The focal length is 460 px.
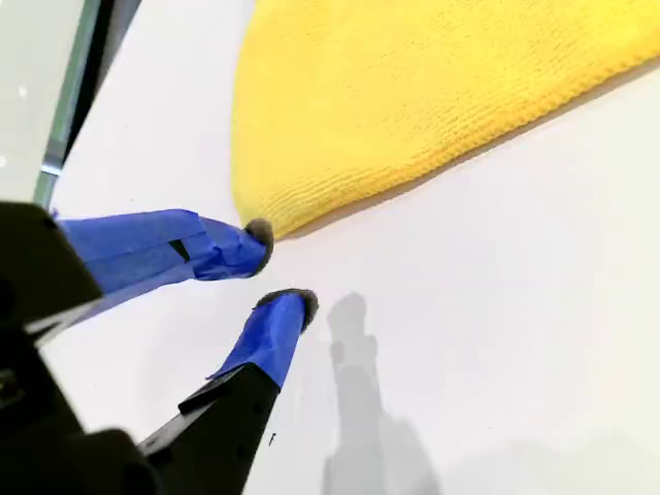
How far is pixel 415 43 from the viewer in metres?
0.19

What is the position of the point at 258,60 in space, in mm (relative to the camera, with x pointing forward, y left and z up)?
(291, 47, 116)

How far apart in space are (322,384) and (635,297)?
114 millimetres

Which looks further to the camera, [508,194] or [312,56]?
[312,56]

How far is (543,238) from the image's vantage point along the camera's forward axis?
0.444 ft

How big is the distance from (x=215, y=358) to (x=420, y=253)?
0.441 feet

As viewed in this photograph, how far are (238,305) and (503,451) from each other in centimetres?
15.1

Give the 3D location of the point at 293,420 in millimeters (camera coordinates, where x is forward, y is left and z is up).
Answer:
(193, 17, -72)

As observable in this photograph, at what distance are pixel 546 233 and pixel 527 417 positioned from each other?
0.05 m

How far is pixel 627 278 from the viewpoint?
0.387 ft

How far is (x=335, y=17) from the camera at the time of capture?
241mm

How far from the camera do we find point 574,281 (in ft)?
0.42

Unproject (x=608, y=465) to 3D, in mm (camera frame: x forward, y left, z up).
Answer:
(111, -66, -52)

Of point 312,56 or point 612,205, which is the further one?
point 312,56

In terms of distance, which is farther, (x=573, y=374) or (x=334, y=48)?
(x=334, y=48)

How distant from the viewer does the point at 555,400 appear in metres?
0.12

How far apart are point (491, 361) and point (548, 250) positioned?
36 mm

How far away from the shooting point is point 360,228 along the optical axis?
0.629 feet

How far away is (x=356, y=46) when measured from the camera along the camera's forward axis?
0.22m

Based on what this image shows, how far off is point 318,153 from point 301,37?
87 millimetres

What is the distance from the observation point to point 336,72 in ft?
0.75
